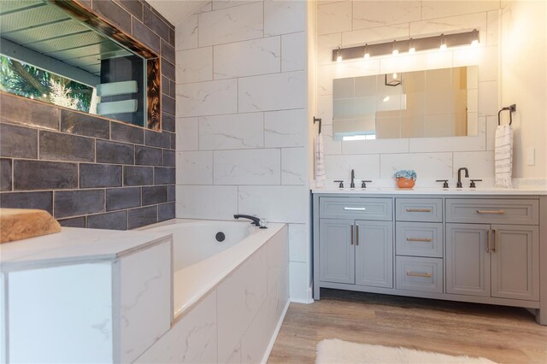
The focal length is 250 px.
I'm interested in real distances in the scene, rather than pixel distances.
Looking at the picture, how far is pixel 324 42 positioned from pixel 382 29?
22.0 inches

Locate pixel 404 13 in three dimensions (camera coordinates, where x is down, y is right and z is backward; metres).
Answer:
(-1.61, 1.25, -2.40)

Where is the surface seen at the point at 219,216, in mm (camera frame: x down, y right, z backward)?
(304, -476, -2215)

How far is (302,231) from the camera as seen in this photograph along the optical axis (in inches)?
78.7

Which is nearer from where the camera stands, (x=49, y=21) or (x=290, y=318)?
(x=49, y=21)

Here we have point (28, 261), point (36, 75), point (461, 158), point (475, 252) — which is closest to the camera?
point (28, 261)

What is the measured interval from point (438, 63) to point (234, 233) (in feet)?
7.89

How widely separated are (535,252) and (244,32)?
2671mm

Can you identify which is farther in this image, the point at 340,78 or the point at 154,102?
the point at 340,78

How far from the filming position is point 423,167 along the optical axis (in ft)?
7.72

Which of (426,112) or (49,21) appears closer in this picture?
(49,21)

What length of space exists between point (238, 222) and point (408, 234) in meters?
1.31

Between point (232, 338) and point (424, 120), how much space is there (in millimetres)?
2390

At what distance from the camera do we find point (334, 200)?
201 centimetres

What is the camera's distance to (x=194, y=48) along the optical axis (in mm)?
2236

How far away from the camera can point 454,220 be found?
71.2 inches

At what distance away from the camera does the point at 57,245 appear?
0.57 metres

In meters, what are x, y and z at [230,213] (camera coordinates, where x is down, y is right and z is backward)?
(0.27, -0.37, -2.18)

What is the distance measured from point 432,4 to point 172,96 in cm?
254

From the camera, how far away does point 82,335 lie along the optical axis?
499 millimetres

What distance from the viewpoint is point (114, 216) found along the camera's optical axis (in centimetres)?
163

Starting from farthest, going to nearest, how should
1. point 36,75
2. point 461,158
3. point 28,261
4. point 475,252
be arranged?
point 461,158 > point 475,252 > point 36,75 > point 28,261

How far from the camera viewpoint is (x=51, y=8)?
52.4 inches
